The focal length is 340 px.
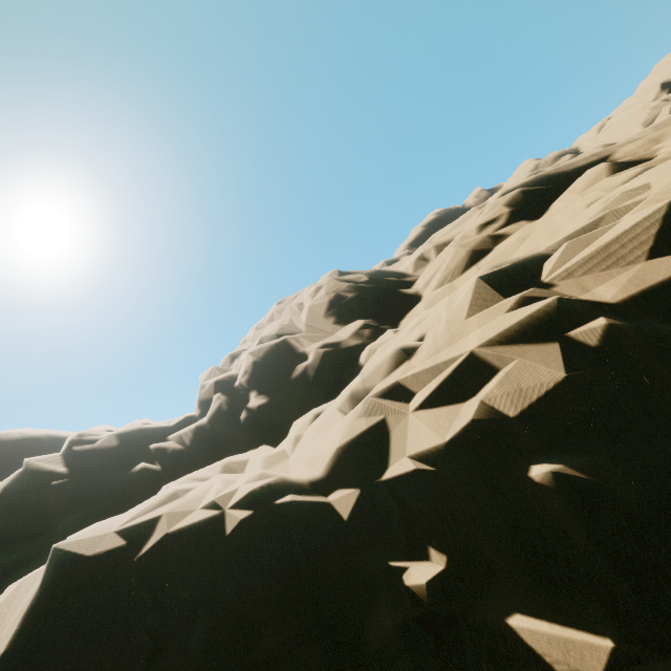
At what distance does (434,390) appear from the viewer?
441 cm

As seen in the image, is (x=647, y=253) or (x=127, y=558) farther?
(x=127, y=558)

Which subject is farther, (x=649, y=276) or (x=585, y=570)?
(x=649, y=276)

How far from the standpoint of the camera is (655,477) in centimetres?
292

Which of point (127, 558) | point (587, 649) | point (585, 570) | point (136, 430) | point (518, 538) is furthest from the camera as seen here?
point (136, 430)

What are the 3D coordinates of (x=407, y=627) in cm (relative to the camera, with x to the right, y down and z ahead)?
(80, 326, 374)

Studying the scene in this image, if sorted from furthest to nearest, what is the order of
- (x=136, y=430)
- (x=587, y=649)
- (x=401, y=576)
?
(x=136, y=430) > (x=401, y=576) > (x=587, y=649)

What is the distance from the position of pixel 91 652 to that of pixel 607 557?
18.1 ft

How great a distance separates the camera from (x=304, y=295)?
16.4 meters

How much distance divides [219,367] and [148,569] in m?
10.3

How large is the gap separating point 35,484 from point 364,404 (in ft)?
36.8

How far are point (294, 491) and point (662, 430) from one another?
454 cm

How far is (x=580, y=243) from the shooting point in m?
4.43

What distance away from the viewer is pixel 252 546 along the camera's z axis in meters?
4.37

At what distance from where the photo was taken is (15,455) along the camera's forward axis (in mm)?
28094

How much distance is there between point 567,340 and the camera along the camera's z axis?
352 centimetres

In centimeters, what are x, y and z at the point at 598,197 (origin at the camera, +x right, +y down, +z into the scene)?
(585, -307, 747)

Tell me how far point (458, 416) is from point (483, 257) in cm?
753

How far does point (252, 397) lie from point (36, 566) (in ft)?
20.6

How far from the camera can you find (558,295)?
414 centimetres

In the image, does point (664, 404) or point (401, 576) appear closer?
point (664, 404)

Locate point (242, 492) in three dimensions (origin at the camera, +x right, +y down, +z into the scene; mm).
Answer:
(-1363, 2303, 4930)

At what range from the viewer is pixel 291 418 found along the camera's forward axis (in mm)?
10523
